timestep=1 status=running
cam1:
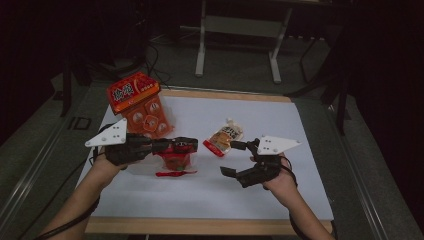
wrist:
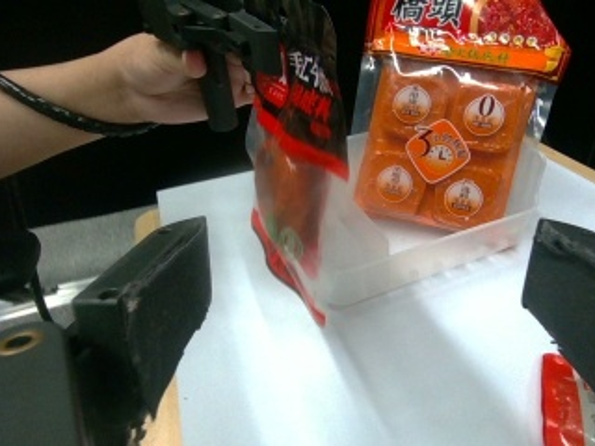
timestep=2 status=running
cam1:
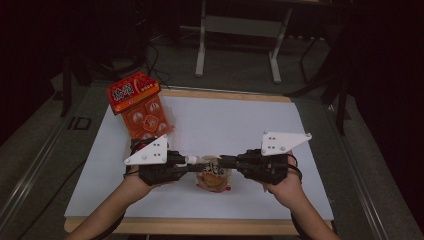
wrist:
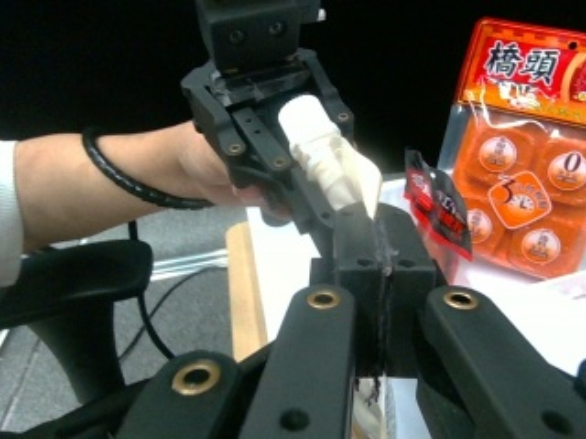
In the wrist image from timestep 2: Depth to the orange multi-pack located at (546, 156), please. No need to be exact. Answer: Around 37 centimeters.
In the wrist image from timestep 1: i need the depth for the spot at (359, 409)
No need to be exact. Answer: Its depth is about 28 centimeters.
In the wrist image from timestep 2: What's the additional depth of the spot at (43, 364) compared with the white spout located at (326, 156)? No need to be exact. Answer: The spot at (43, 364) sits 118 centimeters further back.
